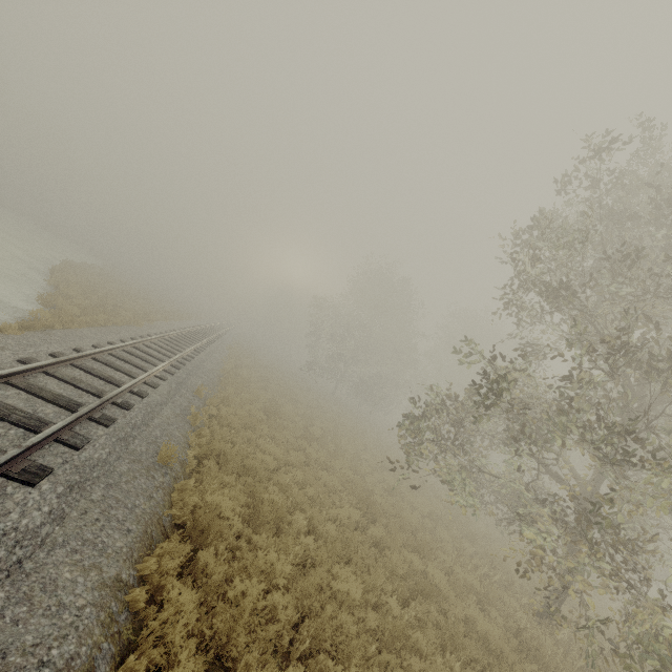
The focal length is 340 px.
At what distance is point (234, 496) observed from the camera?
302 inches

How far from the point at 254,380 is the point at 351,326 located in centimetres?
1735

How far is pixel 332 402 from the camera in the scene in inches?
1371

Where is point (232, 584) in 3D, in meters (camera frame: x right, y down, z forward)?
(-1.54, 3.69, 4.99)

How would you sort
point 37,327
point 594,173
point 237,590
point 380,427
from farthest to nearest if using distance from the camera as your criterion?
point 380,427
point 37,327
point 594,173
point 237,590

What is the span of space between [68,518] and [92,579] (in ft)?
3.40

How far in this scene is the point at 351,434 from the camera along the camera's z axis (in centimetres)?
2369

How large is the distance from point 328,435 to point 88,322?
12916 millimetres

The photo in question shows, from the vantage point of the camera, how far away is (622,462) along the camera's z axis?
6277mm

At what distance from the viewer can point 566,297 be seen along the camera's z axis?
9312mm

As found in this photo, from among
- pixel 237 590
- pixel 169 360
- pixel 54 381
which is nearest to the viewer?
pixel 237 590

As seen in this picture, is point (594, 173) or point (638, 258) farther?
point (594, 173)

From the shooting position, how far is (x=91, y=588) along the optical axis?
12.6 ft

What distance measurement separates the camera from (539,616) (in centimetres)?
1056

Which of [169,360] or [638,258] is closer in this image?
[638,258]

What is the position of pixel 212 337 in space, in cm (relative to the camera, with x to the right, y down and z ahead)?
(-1094, 14, 2980)

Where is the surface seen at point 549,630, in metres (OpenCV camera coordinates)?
(5.70, 7.86, 8.97)

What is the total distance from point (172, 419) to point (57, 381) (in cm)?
282

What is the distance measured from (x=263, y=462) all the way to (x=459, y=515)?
13.1m

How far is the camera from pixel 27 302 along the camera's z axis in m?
14.2

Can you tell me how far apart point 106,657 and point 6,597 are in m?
1.17

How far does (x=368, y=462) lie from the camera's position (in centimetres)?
1888

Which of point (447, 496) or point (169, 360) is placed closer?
point (447, 496)
